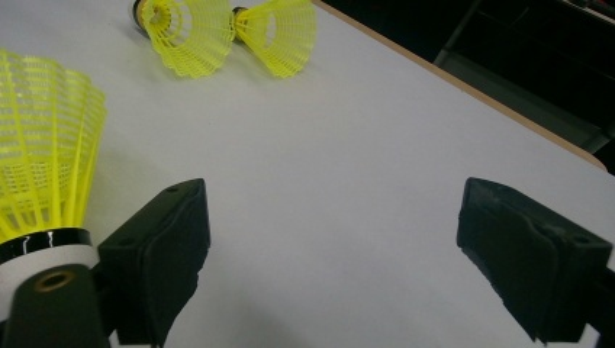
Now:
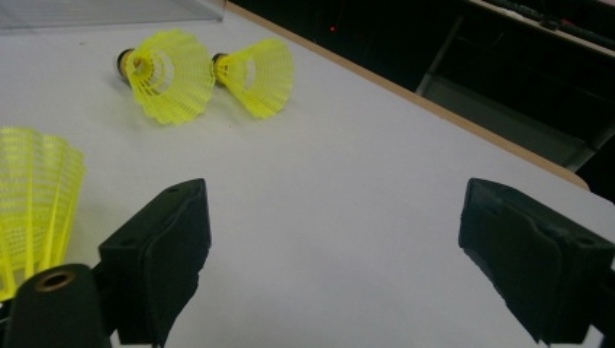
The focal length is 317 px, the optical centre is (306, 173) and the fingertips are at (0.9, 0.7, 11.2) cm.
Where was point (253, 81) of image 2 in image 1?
[273, 39]
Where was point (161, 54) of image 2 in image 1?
[179, 2]
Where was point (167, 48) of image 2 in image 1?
out of view
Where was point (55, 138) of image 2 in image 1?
[78, 74]
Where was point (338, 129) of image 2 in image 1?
[358, 94]
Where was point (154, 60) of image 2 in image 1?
[171, 9]
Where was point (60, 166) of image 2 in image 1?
[83, 103]
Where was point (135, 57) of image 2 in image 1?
[152, 4]
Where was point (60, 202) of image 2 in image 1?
[83, 141]
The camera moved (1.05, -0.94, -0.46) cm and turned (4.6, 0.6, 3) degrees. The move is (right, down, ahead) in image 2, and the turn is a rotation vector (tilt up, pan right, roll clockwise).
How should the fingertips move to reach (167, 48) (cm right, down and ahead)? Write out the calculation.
Same point in image 1: out of view, so can't triangulate
Depth ~ 23.0 cm
Right of the camera ~ -10.2 cm
Down from the camera ~ -9.2 cm
Offset = (right, down, depth) - fingertips = (-10.2, -9.2, 23.0) - (0.9, 0.7, 11.2) = (-11.1, -9.9, 11.8) cm
If I closed now, would that point be between the fingertips? no
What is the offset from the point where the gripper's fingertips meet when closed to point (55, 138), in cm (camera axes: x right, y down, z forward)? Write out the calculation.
Same point in image 1: (78, 74)
Lens distortion: small
Without the rotation = (78, 74) rotated by (-4.6, -0.6, -3) degrees = (73, 113)
Shift in y = 113 - 138 = -25 px
Pixels from centre = 113 - 173 = -60 px
Depth = (focal length * move down - pixels from centre * move ahead) / shift = (317 * (-0.94) - (-60) * (-0.46)) / (-25) = (-297.98 - 27.6) / (-25) = -325.58 / (-25) = 13.0 cm
Right of the camera = (x - centre x) * depth / focal length = (55 - 306) * 13.0 / 317 = -10.3 cm
Down from the camera = (y - centre y) * depth / focal length = (138 - 173) * 13.0 / 317 = -1.4 cm
Offset = (right, down, depth) - fingertips = (-10.3, -1.4, 13.0) - (0.9, 0.7, 11.2) = (-11.2, -2.1, 1.8) cm
If I closed now, would that point be between the fingertips? no
